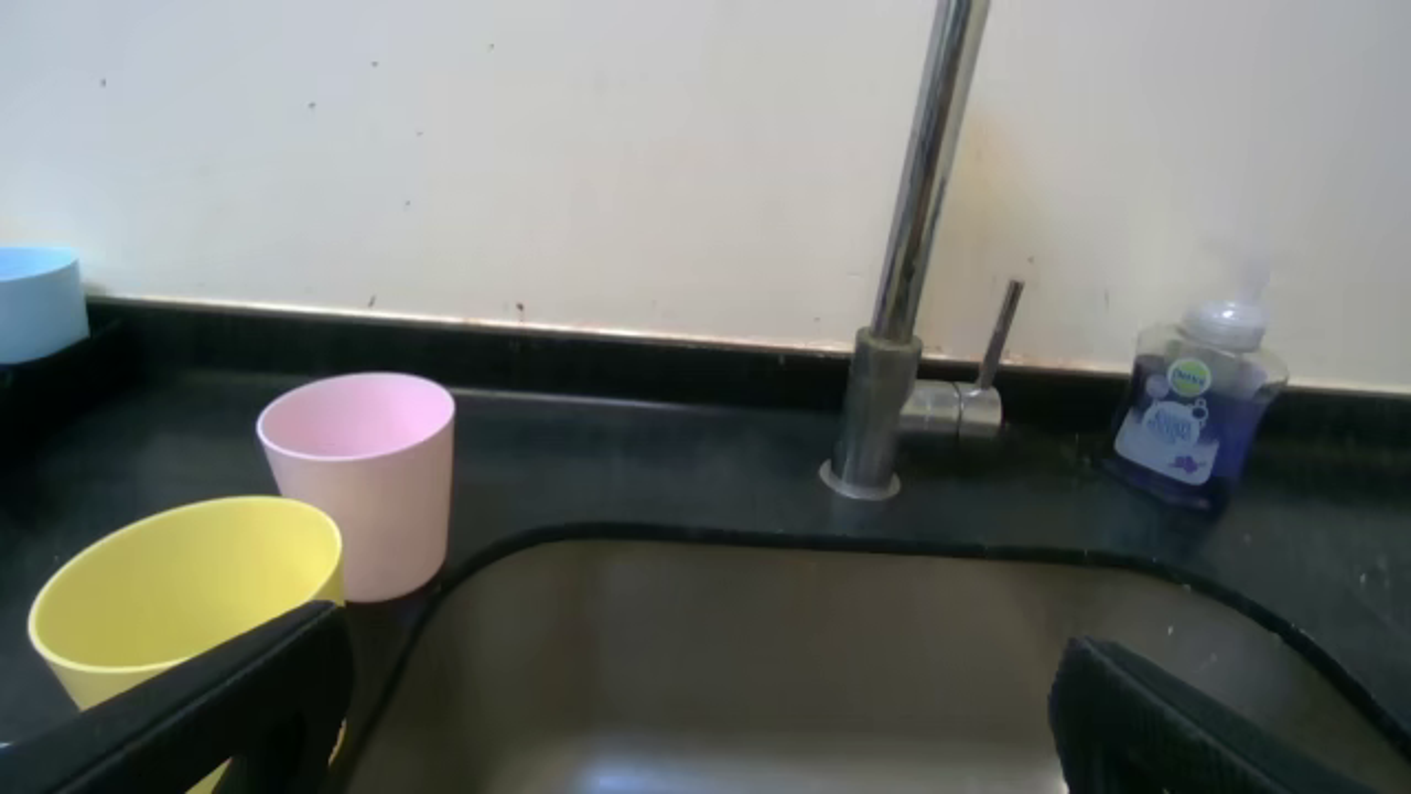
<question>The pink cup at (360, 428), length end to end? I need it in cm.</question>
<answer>10.2 centimetres</answer>
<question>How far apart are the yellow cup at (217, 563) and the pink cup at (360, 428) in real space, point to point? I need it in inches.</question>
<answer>3.8 inches</answer>
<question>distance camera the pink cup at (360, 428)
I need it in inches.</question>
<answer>13.3 inches</answer>
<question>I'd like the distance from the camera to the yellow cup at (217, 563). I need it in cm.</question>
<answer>25.2 centimetres</answer>
